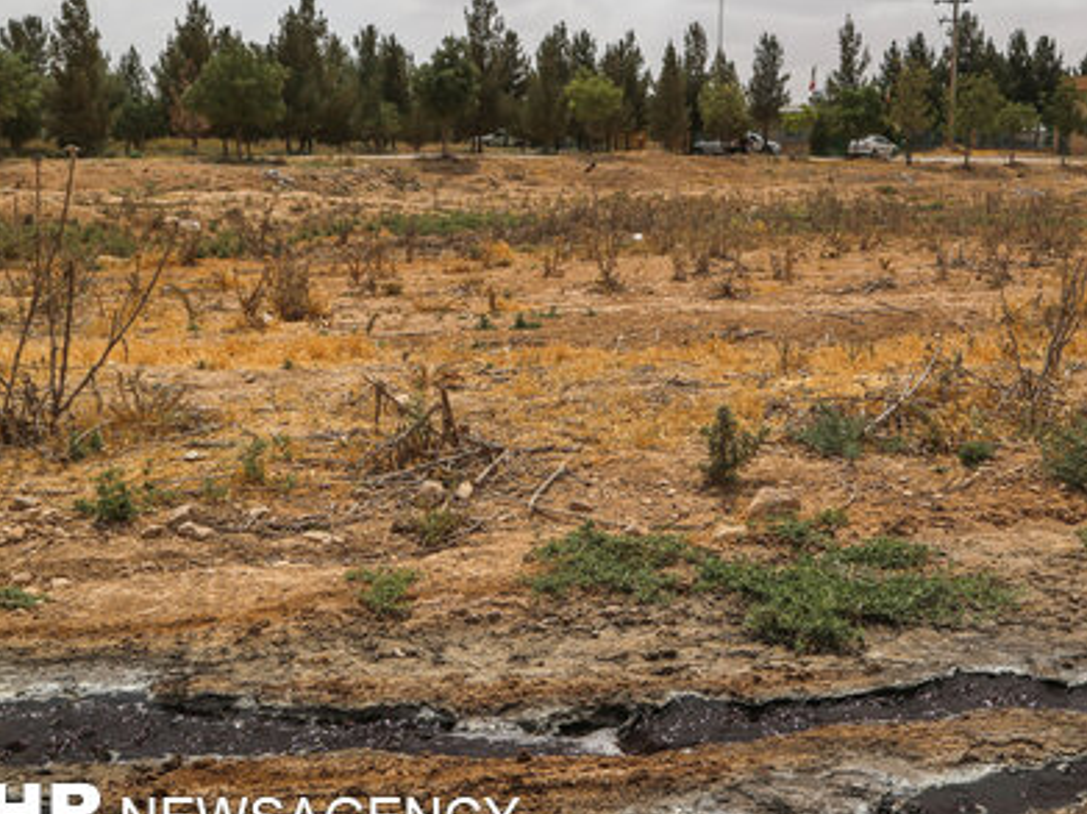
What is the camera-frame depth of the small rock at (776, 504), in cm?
642.2
